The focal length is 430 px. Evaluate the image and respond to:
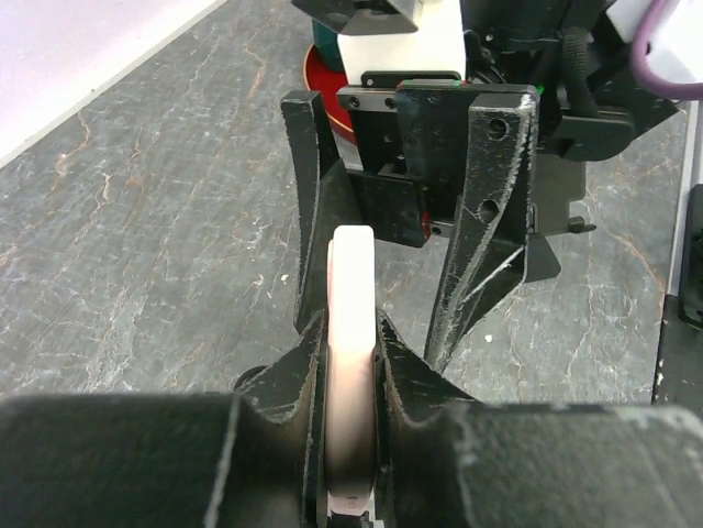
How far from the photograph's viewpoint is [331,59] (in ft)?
1.890

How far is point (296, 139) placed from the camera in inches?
8.48

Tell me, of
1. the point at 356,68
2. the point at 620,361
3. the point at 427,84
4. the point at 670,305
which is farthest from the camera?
the point at 670,305

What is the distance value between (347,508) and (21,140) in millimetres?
593

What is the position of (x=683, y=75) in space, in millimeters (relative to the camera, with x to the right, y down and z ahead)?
(169, -99, 222)

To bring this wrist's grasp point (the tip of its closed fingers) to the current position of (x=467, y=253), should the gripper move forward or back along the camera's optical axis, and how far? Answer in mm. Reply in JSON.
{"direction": "forward", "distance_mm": 33}

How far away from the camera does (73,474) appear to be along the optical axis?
3.1 centimetres

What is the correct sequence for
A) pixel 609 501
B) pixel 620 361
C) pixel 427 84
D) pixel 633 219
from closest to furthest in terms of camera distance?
pixel 609 501 < pixel 427 84 < pixel 620 361 < pixel 633 219

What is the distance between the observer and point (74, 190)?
1.526 ft

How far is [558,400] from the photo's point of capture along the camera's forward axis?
1.232 ft

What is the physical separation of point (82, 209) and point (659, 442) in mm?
530

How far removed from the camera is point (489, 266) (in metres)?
0.201

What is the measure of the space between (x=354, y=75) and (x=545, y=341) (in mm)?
311

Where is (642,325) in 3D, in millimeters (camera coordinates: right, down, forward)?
(280, 59, 420)

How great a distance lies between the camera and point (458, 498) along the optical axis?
0.117 feet

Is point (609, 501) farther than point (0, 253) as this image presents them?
No

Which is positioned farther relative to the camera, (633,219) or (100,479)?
(633,219)

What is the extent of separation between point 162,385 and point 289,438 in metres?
0.362

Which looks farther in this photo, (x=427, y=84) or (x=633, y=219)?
(x=633, y=219)

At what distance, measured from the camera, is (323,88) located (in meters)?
0.569

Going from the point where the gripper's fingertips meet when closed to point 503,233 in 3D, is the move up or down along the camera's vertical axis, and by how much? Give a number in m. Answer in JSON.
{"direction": "up", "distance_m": 0.034}

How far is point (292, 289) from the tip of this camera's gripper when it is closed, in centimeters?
27.5

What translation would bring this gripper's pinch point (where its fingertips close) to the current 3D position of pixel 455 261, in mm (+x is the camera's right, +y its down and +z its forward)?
(43, -20, 35)

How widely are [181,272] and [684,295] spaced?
1.651 feet

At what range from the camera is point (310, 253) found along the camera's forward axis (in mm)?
221

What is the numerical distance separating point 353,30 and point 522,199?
0.343 ft

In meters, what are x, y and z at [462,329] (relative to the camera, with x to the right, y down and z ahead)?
(0.050, 0.030, 0.203)
